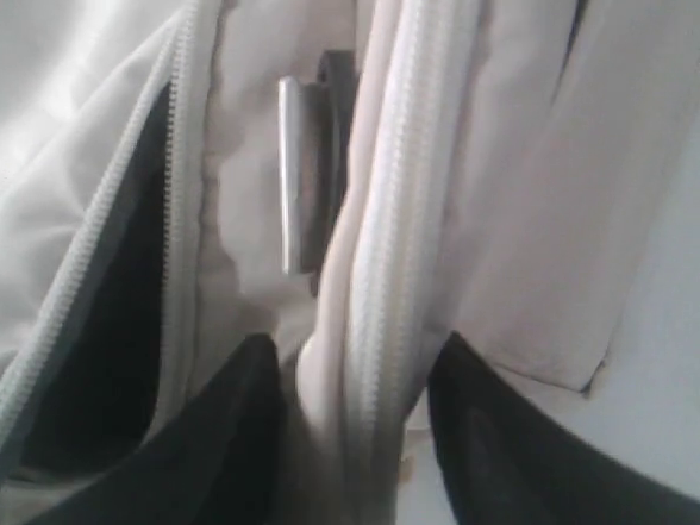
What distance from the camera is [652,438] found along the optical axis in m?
0.23

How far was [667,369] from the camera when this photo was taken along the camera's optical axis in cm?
23.4

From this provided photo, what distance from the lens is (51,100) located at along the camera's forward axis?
0.22m

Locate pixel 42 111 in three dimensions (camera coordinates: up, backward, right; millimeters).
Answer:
(58, -223, -118)

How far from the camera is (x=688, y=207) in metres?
0.23

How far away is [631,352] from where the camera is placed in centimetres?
23.3

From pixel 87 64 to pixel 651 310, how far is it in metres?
0.24

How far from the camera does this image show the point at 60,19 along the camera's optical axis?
8.85 inches

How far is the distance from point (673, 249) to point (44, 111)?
0.25m

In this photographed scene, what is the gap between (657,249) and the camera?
9.17 inches

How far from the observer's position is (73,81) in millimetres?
220

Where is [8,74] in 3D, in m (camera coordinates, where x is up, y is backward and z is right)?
(0.073, -0.226, -0.133)

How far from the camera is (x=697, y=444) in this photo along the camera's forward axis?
0.23 meters

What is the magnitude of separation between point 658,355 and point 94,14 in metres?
0.25

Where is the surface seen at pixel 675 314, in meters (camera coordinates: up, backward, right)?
(-0.020, -0.233, 0.126)
